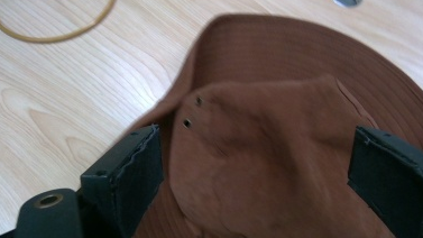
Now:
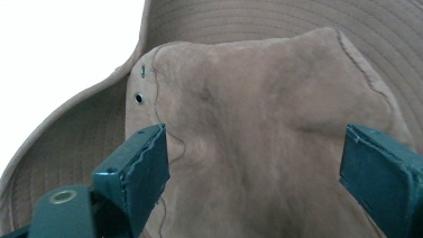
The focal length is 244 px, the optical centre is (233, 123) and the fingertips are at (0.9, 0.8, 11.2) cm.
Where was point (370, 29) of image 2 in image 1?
[351, 77]
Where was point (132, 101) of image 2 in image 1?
[180, 125]
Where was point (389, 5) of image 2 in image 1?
[361, 60]
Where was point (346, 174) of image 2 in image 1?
[354, 177]
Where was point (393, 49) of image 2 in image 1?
[367, 91]
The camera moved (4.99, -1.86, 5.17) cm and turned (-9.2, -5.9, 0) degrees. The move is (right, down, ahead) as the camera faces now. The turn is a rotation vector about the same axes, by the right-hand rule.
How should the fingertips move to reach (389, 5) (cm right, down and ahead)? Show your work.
In image 1: (361, 60)
Lens distortion: small
Without the rotation = (361, 60) rotated by (9.2, 5.9, 0) degrees = (404, 10)
Shift in x = 404 - 389 = 15 px
Pixels from centre = 404 - 233 = 171 px
Depth = (focal length * move right - pixels from centre * move ahead) / shift = (244 * 4.99 - 171 * 5.17) / 15 = (1217.56 - 884.07) / 15 = 333.49 / 15 = 22.2 cm
Right of the camera ~ 14.4 cm
Down from the camera ~ -10.8 cm
From the fingertips = (right, down, depth) - fingertips = (14.4, -10.8, 22.2) - (0.9, 0.8, 11.2) = (13.5, -11.6, 11.0) cm
Is that point where the fingertips would close? no
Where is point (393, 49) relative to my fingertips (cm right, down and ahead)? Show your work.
In image 1: (367, 91)
Lens distortion: small
Without the rotation = (367, 91) rotated by (9.2, 5.9, 0) degrees = (408, 46)
Shift in x = 408 - 393 = 15 px
Pixels from centre = 408 - 233 = 175 px
Depth = (focal length * move right - pixels from centre * move ahead) / shift = (244 * 4.99 - 175 * 5.17) / 15 = (1217.56 - 904.75) / 15 = 312.81 / 15 = 20.9 cm
Right of the camera = (x - centre x) * depth / focal length = (393 - 233) * 20.9 / 244 = 13.7 cm
Down from the camera = (y - centre y) * depth / focal length = (49 - 123) * 20.9 / 244 = -6.3 cm
From the fingertips = (right, down, depth) - fingertips = (13.7, -6.3, 20.9) - (0.9, 0.8, 11.2) = (12.8, -7.1, 9.7) cm
Is that point where the fingertips would close? no
